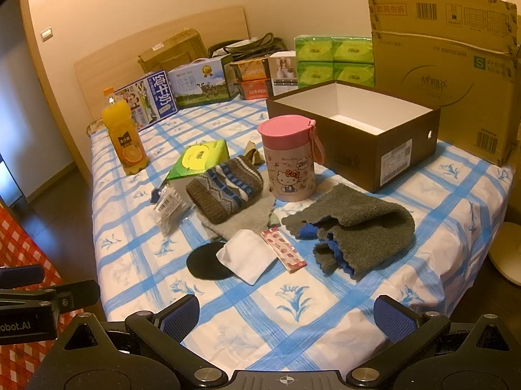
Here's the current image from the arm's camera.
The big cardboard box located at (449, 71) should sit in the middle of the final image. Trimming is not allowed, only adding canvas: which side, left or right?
Right
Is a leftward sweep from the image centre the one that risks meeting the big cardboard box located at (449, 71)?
No
